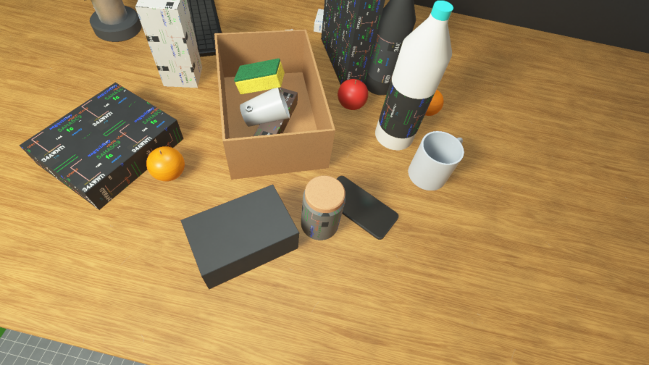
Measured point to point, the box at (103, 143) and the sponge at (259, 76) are 32 cm apart.
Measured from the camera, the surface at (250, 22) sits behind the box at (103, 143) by 34 cm.
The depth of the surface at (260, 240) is 59 cm.
